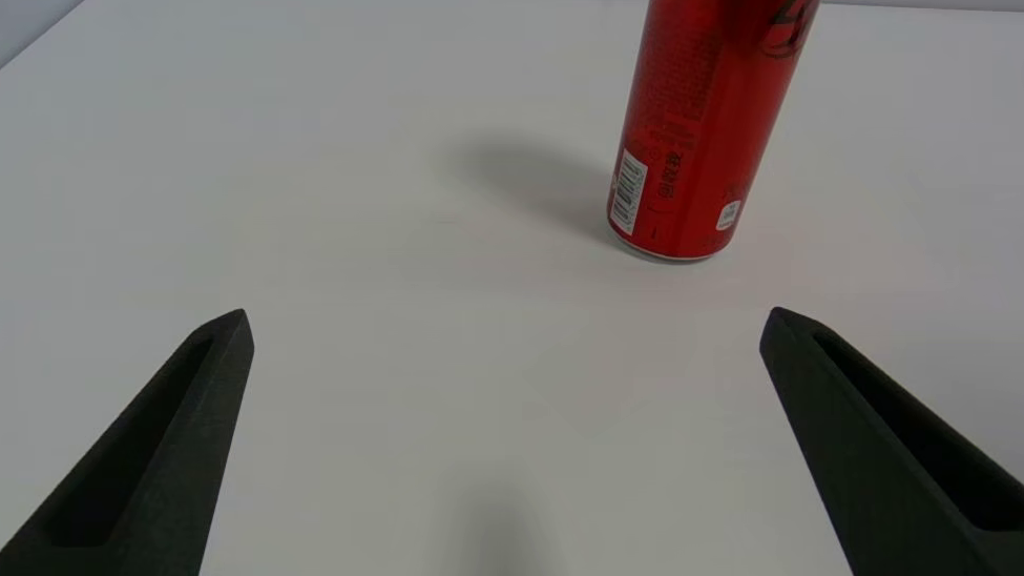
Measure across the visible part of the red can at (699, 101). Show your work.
True size ≈ 5.5 cm
Edges: (634, 79), (773, 126)
Apparent size = √((773 − 634)² + (126 − 79)²) = 147 px
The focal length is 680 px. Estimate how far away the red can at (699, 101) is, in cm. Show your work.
Depth = focal length × true size ÷ apparent size = 680 × 5.5 ÷ 147 = 25.4 cm
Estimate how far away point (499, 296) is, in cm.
27.2
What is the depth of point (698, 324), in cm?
26.5
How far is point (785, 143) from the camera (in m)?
0.381
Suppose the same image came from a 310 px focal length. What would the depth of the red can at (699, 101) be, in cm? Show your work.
Depth = focal length × true size ÷ apparent size = 310 × 5.5 ÷ 147 = 11.6 cm
